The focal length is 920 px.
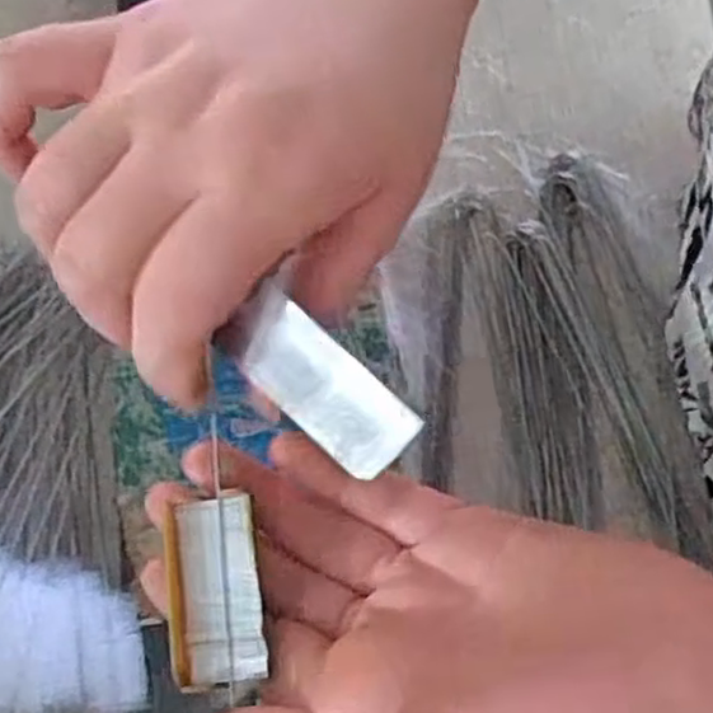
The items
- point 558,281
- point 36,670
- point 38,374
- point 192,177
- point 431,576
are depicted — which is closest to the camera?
point 192,177

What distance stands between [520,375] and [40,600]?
214mm

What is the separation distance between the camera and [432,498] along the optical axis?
0.809 feet

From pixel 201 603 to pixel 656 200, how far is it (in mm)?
294

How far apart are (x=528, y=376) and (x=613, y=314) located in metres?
0.048

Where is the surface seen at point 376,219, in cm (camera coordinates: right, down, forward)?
(0.5, -3.4, 23.2)

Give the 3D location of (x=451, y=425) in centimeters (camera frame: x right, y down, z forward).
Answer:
(4.0, 2.9, 39.4)

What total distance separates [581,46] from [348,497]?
305mm

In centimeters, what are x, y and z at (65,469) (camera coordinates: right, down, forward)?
(-11.1, 4.3, 34.9)

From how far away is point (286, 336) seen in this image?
0.752 feet

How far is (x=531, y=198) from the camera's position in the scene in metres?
0.426

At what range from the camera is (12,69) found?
0.215m

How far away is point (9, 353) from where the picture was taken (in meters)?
0.372

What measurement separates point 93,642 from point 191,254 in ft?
0.582

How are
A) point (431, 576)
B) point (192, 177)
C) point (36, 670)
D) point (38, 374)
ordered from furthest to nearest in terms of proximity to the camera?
point (38, 374), point (36, 670), point (431, 576), point (192, 177)

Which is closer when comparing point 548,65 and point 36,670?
point 36,670

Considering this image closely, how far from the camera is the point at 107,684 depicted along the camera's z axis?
311 mm

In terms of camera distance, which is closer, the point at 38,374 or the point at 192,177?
the point at 192,177

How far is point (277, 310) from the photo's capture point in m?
0.229

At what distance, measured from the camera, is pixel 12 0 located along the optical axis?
0.471 metres

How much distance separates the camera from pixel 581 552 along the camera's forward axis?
0.225 m

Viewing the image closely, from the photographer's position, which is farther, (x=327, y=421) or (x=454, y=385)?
(x=454, y=385)

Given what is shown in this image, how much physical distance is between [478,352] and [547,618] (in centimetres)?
19.9
